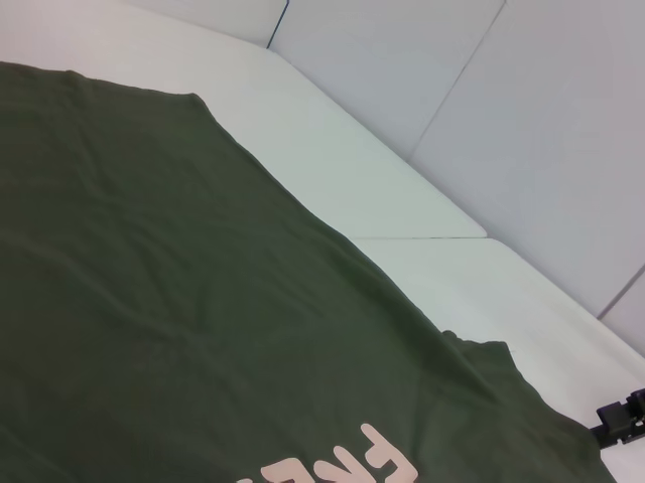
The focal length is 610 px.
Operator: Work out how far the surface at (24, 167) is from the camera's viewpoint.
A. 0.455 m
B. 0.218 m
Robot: A.
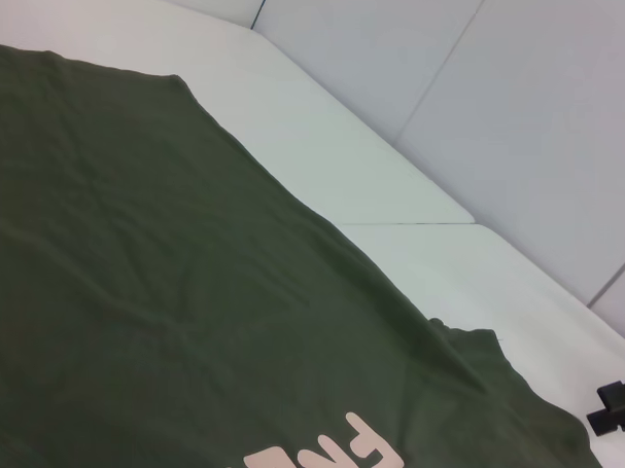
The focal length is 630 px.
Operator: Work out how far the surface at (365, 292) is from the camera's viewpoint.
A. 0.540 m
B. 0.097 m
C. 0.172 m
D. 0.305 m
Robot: A.
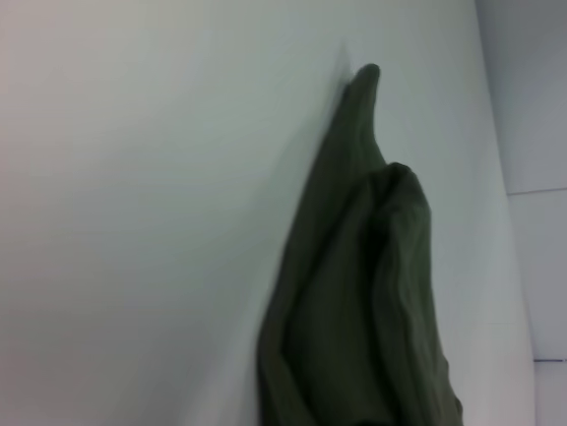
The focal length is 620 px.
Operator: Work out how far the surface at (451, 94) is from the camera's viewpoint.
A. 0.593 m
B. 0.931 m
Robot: A.
